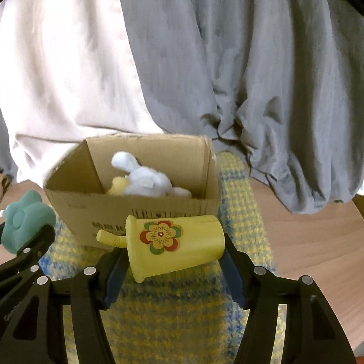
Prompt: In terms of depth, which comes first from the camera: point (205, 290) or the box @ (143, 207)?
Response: box @ (143, 207)

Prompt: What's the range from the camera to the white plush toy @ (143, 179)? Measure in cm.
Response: 26.6

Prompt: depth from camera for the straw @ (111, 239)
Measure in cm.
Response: 8.7

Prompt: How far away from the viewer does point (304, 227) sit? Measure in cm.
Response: 32.0

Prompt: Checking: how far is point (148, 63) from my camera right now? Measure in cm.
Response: 33.1

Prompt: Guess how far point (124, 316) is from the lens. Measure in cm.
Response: 18.9

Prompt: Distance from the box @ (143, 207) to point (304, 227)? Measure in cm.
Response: 36.6

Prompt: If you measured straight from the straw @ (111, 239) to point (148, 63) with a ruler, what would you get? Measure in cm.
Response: 39.8

